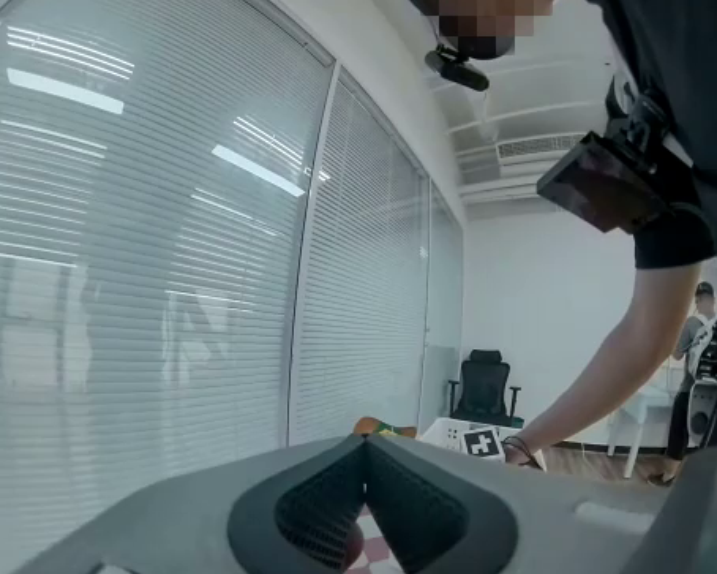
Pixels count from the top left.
What is the Euclidean distance between point (461, 151) and point (572, 236) in feet? Answer: 5.1 feet
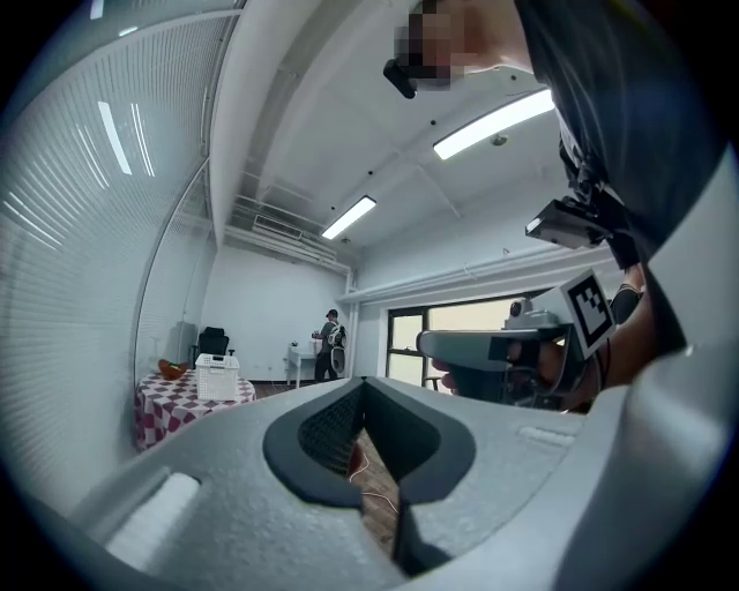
What is the Euclidean distance between point (281, 192) and point (318, 261) in feet? Answer: 5.3 feet
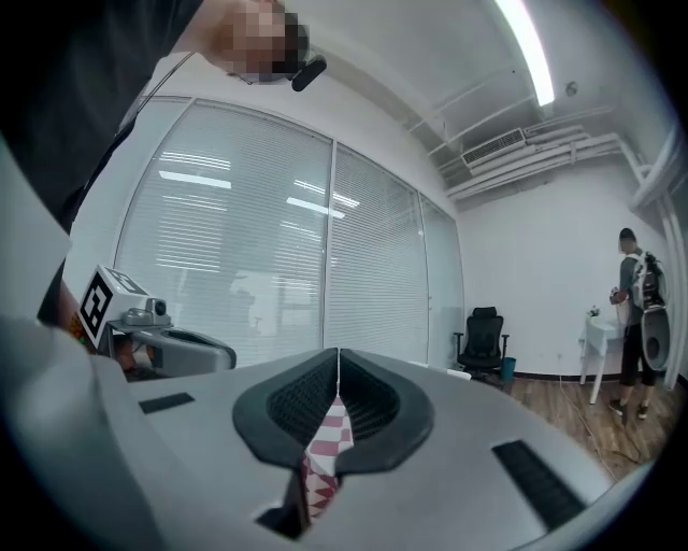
What is the Euclidean distance between point (332, 166) and point (356, 130) in feet? Answer: 2.1 feet
